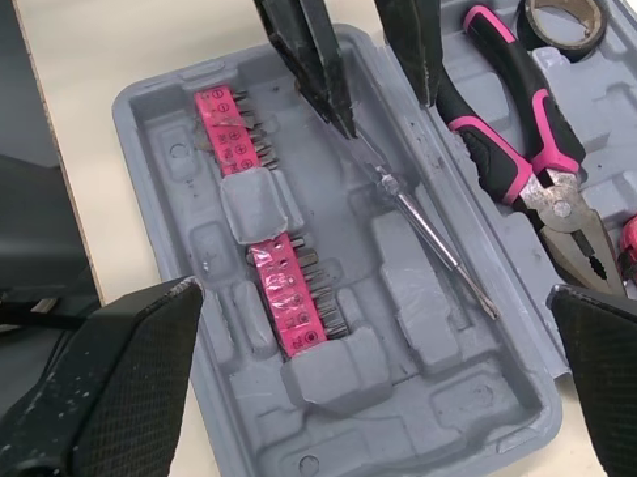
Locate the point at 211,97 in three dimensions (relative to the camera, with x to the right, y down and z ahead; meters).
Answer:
(-0.047, -0.062, 0.230)

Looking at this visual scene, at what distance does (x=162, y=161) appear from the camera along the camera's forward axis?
9.03 inches

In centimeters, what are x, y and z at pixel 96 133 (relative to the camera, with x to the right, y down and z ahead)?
(-10.2, -4.8, 24.2)

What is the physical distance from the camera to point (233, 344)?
0.19 m

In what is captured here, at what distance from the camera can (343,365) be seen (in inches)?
7.16

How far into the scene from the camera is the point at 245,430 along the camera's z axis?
179mm

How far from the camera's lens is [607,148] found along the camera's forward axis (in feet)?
0.75

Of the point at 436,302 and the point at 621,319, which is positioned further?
the point at 436,302

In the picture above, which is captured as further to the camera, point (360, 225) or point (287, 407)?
point (360, 225)

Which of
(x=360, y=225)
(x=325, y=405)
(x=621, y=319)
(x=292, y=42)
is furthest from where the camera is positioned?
(x=360, y=225)

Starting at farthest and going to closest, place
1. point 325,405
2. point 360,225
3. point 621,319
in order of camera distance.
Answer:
point 360,225, point 325,405, point 621,319

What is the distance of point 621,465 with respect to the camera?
7.4cm

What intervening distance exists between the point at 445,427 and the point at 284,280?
0.08 metres

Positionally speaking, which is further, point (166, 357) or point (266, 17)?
point (266, 17)

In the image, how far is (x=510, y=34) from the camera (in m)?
0.24

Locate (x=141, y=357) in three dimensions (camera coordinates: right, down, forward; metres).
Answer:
(-0.025, 0.017, 0.072)

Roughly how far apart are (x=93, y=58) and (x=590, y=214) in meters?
0.24

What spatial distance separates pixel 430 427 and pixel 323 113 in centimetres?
11.9

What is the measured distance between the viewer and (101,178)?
0.23 m

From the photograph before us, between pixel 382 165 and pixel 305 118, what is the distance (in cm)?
4.3

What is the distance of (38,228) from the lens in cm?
35.6

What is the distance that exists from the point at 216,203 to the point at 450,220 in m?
0.10

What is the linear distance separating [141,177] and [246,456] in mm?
119
